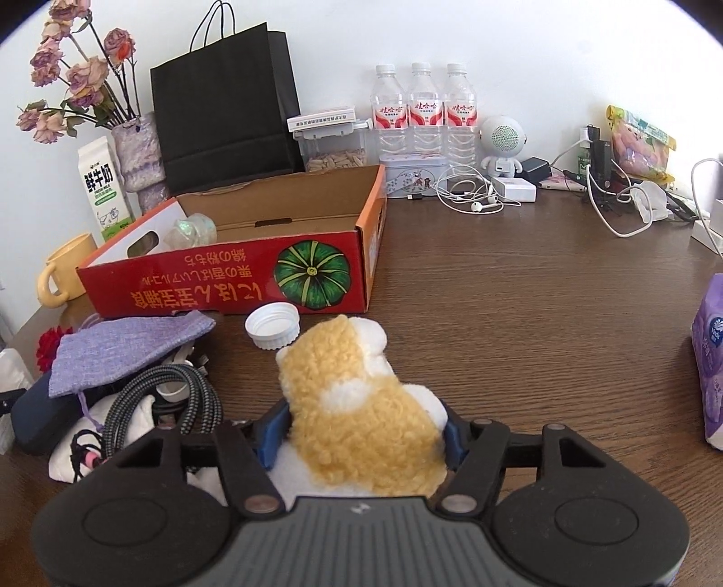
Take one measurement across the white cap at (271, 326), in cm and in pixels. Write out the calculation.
Real span ≈ 3.9 cm
Edges: (251, 337), (298, 313)
Span in pixels = √((298 - 251)² + (337 - 313)²) = 53 px
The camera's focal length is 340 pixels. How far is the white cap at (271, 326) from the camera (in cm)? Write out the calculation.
Distance = focal length × real span / span in pixels = 340 × 3.9 / 53 = 25.0 cm
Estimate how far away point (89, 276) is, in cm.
27.0
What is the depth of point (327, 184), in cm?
41.7
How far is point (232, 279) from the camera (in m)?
0.255
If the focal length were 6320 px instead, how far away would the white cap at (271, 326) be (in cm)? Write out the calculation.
Distance = focal length × real span / span in pixels = 6320 × 3.9 / 53 = 465.1 cm
